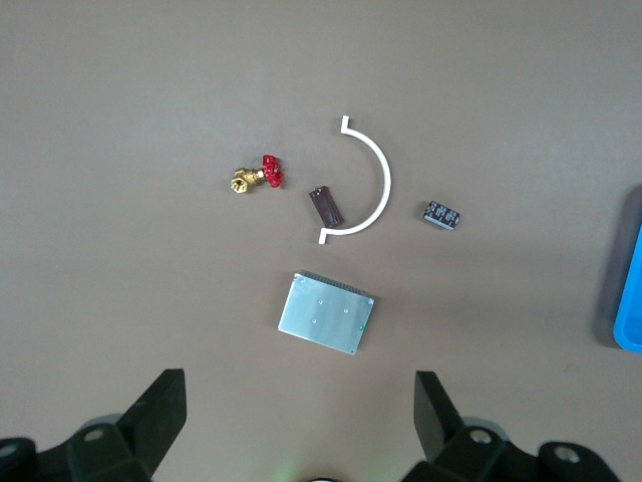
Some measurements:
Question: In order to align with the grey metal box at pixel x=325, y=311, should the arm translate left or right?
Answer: right

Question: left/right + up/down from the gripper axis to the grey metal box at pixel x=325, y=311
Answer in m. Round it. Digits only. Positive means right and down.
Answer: 0.01, 0.08

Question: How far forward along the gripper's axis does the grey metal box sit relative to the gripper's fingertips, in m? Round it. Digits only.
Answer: 0.44

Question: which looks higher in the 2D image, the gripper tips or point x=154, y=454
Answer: the gripper tips

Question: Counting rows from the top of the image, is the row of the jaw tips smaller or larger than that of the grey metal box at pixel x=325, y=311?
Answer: larger

